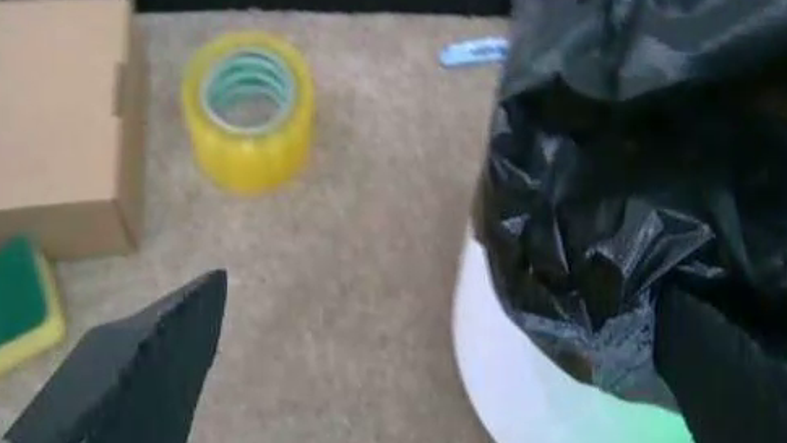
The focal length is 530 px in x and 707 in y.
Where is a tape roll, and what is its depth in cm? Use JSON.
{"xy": [249, 91], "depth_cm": 50.2}
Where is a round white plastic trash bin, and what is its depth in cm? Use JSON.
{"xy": [588, 442], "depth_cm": 33.9}
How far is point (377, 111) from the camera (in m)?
0.549
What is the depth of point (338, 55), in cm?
56.7
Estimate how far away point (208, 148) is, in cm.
46.7
